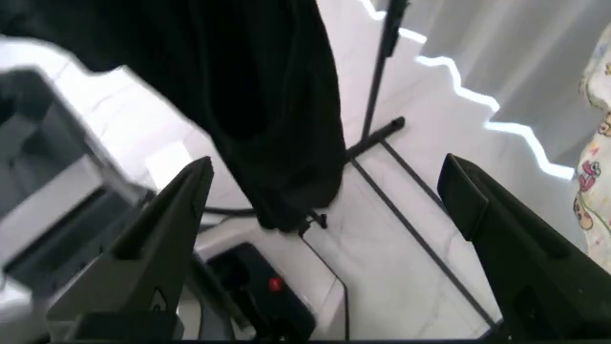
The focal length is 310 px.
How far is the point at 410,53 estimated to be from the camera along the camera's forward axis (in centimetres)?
131.6

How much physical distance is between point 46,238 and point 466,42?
147.4 cm

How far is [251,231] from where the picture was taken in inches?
31.14

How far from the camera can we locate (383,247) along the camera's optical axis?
1002mm

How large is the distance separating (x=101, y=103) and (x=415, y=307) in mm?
1440

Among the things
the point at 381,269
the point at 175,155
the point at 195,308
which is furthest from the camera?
the point at 175,155

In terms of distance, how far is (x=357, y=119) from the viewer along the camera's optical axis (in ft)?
3.982

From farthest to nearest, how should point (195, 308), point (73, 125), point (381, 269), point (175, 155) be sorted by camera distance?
point (175, 155) → point (381, 269) → point (73, 125) → point (195, 308)

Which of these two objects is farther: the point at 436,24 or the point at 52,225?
the point at 436,24

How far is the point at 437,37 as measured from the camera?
1319 millimetres

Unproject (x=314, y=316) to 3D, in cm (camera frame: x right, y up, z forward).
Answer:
(2.5, -32.5, 69.8)

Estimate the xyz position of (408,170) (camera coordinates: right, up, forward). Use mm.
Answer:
(379, 13, 1109)

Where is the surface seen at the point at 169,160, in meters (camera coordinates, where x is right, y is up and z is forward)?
(-0.510, 0.054, 1.162)

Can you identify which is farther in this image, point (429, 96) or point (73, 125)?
point (429, 96)

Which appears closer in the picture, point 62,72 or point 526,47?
point 526,47

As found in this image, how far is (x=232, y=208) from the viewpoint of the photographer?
3.519 feet

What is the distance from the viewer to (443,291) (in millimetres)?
931

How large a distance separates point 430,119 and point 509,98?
313 millimetres

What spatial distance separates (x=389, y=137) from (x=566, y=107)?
60.9 centimetres

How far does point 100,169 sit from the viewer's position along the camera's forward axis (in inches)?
14.16

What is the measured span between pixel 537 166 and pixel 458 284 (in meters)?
0.521

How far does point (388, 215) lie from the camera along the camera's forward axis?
41.08 inches

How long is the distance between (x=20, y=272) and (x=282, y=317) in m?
0.501
